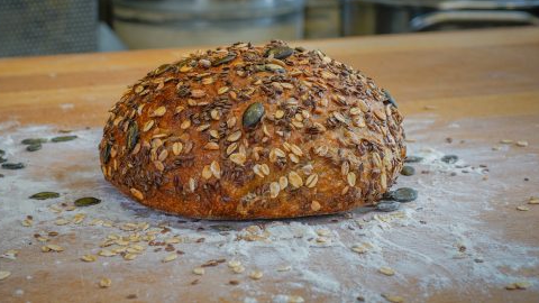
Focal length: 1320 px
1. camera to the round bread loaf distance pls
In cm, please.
roughly 75.9cm
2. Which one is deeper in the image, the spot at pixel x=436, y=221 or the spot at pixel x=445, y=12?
the spot at pixel x=445, y=12
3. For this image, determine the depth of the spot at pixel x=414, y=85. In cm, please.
roughly 97.4cm
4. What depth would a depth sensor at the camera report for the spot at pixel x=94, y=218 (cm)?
roughly 76.5cm
